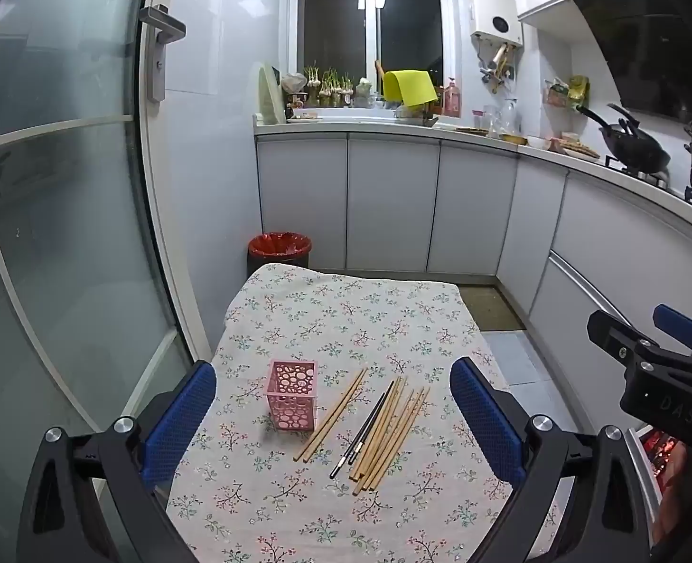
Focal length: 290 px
(1) How far does the camera sit from the wooden chopsticks at pixel (389, 436)? Report lengths in millimetres.
Solution: 431
(2) what is distance of the pink holder at pixel (292, 401) to the camera
Report lengths in millimetres.
Solution: 401
(3) How far does the tabletop at pixel (339, 309) lie from the point of view of this shot? Report lengths in millimetres.
Solution: 741
(4) The spot at pixel (235, 140) closer than the spot at pixel (486, 124)?
Solution: yes
(5) In terms of distance to the camera, which is greater: the spot at pixel (508, 406) or the spot at pixel (307, 342)?
Solution: spot at pixel (307, 342)
